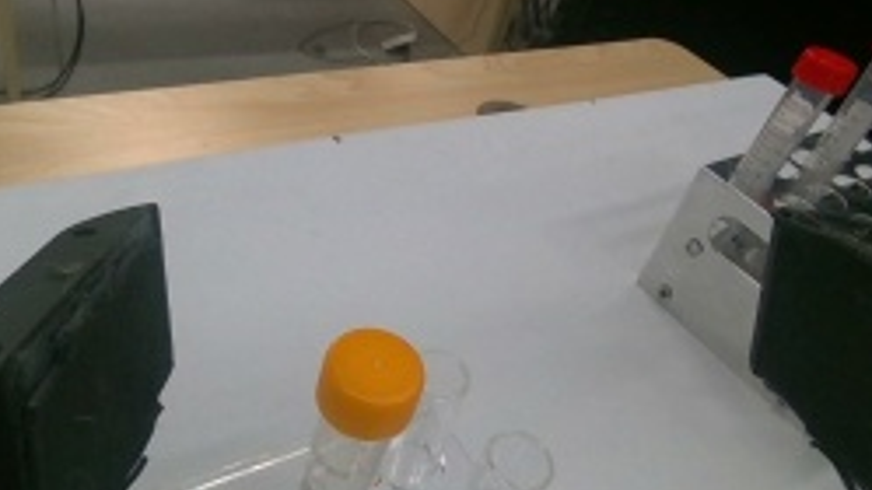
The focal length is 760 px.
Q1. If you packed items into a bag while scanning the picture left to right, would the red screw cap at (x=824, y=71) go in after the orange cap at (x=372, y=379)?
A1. Yes.

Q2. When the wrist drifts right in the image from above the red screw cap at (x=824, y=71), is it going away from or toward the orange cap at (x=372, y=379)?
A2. Away from.

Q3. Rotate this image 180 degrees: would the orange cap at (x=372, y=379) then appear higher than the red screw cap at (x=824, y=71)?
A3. Yes.

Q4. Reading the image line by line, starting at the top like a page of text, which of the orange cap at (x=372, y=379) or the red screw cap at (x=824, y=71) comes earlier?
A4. The red screw cap.

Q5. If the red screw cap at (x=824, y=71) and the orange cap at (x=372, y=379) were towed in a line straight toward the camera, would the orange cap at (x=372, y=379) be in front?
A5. Yes.

